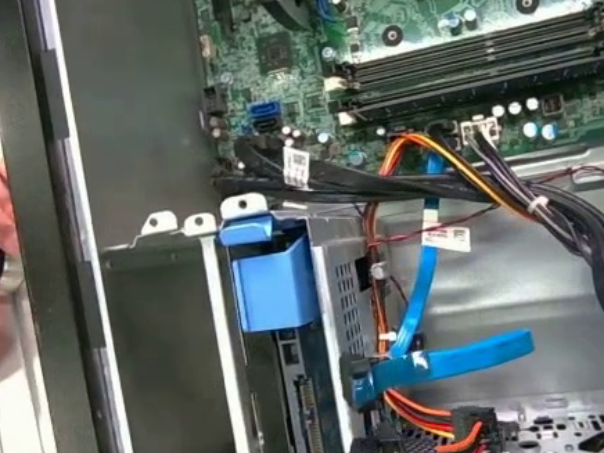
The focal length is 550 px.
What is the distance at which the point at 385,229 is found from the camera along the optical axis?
323 mm

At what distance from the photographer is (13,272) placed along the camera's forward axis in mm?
415

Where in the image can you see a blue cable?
(448,356)

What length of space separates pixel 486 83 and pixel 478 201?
0.07 m

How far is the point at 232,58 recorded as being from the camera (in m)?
0.35

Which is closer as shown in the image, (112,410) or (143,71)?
(112,410)

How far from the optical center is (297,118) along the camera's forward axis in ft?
1.10

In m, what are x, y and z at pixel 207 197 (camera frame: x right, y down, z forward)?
(-0.054, -0.017, 0.326)

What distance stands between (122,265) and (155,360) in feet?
0.16

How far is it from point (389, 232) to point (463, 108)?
3.20 inches

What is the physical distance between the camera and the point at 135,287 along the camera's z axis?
0.25 meters

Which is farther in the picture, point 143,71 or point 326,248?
point 143,71

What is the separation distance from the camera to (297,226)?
0.20 m

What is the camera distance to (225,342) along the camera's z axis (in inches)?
7.94

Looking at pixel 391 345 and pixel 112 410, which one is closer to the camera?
pixel 112 410

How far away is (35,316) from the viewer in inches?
8.04

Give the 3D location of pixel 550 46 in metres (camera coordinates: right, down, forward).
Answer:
(0.131, -0.095, 0.283)

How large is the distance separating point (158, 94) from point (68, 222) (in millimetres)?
111
